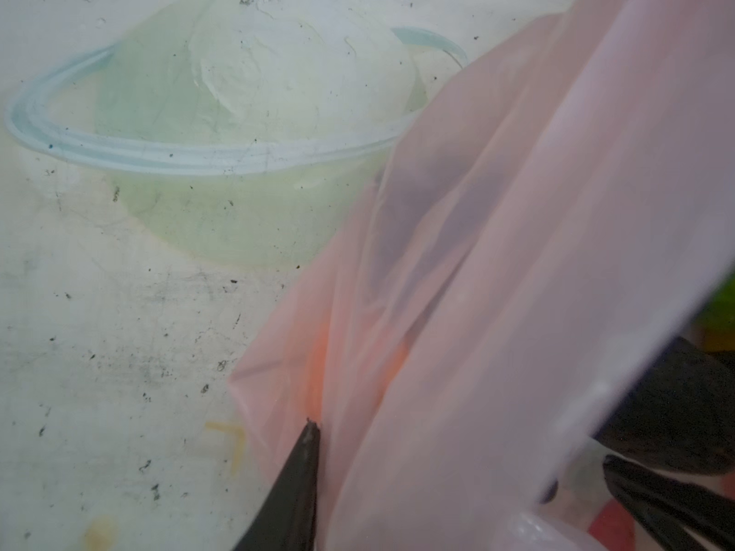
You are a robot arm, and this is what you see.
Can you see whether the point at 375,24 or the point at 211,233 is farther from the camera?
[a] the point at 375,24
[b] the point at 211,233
a
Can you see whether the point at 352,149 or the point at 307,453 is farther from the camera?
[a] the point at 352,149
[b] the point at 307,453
a
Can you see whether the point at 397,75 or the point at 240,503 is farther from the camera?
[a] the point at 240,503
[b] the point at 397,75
b
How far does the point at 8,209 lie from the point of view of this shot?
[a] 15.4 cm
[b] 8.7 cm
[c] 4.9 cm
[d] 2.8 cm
a
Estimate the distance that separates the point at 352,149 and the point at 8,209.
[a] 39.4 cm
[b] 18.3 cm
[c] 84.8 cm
b
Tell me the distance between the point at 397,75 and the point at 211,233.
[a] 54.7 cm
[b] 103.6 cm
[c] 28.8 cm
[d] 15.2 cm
d
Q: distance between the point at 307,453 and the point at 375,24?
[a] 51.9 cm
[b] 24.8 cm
b
